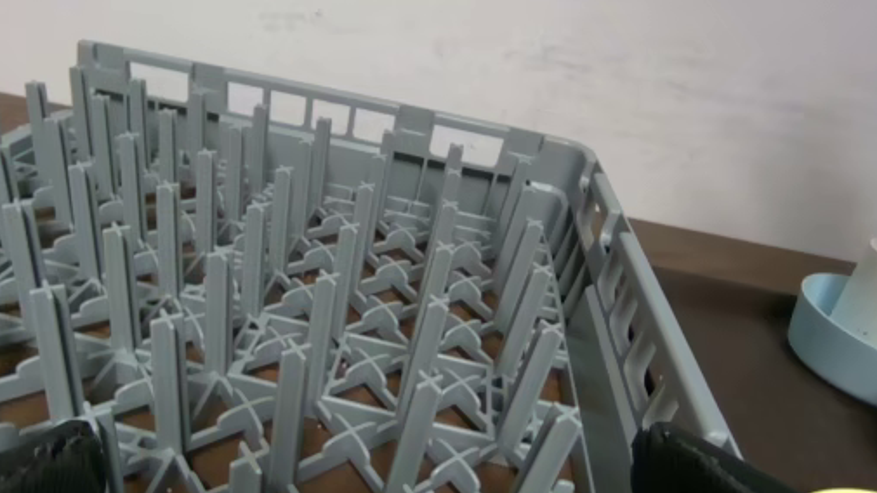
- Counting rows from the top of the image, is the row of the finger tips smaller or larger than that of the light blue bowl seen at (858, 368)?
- Larger.
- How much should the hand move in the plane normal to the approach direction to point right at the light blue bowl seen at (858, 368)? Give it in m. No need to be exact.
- Right by 0.34m, then down by 0.16m.
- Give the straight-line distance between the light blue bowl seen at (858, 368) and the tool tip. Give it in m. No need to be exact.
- 0.45m.
